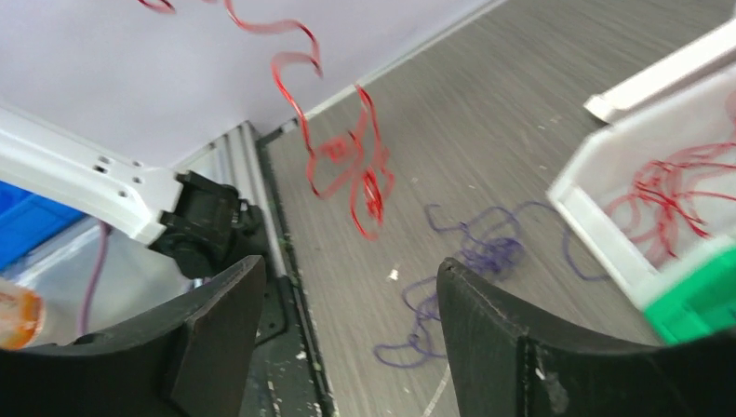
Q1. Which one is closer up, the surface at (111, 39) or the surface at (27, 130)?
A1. surface at (27, 130)

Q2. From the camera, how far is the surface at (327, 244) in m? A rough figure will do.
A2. 0.47

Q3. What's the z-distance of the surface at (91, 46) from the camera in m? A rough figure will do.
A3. 0.54

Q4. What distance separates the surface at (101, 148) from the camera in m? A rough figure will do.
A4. 0.35

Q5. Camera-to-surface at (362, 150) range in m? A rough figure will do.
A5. 0.54

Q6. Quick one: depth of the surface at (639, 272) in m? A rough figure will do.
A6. 0.29

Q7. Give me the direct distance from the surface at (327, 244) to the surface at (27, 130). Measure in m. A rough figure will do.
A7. 0.30

